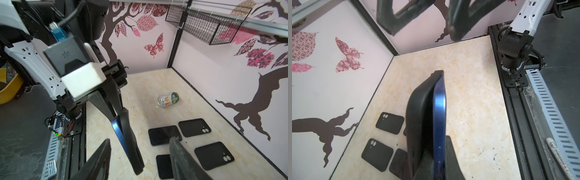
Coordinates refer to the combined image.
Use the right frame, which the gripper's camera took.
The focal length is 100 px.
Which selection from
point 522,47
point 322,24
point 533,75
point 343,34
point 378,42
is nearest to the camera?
point 522,47

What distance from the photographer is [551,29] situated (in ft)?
1.479

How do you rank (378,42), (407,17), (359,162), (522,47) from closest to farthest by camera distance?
(407,17) < (522,47) < (359,162) < (378,42)

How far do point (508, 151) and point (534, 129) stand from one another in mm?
100

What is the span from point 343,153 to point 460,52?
78.6 centimetres

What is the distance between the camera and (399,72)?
673 millimetres

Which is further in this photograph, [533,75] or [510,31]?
[533,75]

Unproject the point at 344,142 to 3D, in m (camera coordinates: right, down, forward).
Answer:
(-0.479, 0.272, 0.516)

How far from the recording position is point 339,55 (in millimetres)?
541

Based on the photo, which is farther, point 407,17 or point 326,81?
point 326,81

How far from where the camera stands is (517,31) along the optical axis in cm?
30.2

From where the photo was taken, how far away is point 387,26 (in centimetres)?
7.9

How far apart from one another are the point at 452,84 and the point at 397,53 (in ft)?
2.116

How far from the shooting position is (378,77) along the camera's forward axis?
0.735m

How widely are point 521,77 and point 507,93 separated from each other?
7.6 cm

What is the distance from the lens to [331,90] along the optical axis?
0.500 metres

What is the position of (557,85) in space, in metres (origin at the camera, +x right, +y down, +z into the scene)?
(0.396, -0.001, 0.332)

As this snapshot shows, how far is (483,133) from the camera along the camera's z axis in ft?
1.092

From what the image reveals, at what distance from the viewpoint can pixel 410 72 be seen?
0.638 meters

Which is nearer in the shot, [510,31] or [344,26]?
[510,31]

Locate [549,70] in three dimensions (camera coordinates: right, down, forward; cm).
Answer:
(40.6, -5.2, 36.4)

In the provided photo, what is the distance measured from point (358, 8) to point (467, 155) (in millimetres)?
927

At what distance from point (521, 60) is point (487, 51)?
0.568 ft
